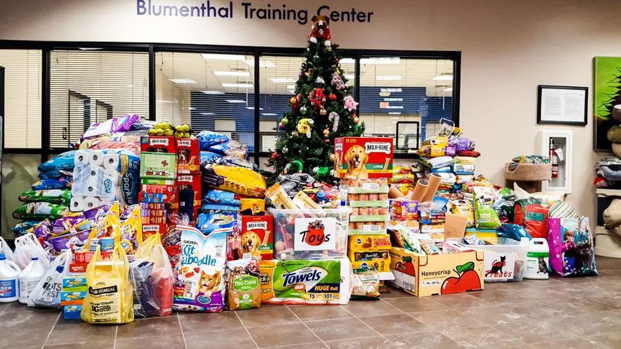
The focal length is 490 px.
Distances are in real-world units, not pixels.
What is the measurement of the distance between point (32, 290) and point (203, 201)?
148cm

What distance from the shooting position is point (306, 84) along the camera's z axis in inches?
204

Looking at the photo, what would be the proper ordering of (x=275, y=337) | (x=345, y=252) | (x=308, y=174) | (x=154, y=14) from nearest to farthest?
(x=275, y=337)
(x=345, y=252)
(x=308, y=174)
(x=154, y=14)

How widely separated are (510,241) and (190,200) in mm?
3020

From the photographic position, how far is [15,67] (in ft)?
19.1

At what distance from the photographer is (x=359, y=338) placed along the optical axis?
9.55ft

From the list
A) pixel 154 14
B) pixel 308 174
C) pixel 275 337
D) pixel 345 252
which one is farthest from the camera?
pixel 154 14

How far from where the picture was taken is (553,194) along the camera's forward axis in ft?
19.0

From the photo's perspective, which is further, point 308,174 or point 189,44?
point 189,44

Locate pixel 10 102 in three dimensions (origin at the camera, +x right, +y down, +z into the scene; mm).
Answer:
(-3585, -860, 5816)

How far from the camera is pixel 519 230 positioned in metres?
4.70

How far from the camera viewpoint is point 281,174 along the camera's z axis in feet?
17.0

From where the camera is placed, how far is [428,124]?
20.6ft

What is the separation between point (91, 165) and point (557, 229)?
4303mm

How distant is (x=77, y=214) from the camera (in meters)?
4.10

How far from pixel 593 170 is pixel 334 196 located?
4.19 m

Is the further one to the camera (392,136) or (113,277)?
(392,136)

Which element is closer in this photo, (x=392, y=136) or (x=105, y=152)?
(x=105, y=152)

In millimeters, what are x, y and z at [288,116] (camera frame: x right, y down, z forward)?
(-243, -624, 5281)

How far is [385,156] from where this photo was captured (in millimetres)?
4164

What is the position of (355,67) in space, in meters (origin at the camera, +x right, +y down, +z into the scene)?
(0.56, -1.34, 6.11)

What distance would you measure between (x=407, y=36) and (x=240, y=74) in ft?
7.03

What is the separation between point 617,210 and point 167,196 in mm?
5078
